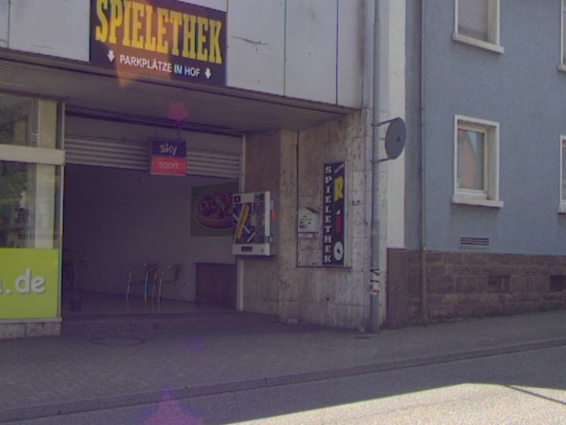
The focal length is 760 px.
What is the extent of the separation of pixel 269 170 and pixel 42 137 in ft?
13.4

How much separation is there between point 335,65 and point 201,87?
7.60 ft

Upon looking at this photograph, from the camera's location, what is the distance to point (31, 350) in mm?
8657

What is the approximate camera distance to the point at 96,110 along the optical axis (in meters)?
11.6

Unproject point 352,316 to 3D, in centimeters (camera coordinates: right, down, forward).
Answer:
(105, 155, 1197)

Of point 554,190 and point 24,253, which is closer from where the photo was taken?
point 24,253

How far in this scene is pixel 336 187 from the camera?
12098mm

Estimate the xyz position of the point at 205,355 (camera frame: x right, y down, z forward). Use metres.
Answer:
(-0.93, 1.62, 8.90)

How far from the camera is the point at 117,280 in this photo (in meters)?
17.7

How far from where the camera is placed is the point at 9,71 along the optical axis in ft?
30.1

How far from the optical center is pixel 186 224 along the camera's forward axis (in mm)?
15781

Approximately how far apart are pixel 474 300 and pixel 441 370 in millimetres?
5132

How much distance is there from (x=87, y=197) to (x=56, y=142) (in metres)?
9.03

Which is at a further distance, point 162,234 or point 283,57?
point 162,234

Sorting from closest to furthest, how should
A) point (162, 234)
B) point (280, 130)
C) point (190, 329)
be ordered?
point (190, 329)
point (280, 130)
point (162, 234)

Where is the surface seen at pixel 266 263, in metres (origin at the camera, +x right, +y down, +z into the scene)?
(-0.31, 0.84, 12.84)

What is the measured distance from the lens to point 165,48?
379 inches

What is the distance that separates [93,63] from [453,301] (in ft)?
24.6

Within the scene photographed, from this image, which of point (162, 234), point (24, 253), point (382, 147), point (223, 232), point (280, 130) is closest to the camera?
point (24, 253)

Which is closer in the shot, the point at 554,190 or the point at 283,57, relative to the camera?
the point at 283,57

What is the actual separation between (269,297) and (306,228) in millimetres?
1267

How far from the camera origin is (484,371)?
881 cm

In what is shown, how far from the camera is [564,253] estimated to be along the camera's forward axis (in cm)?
1582
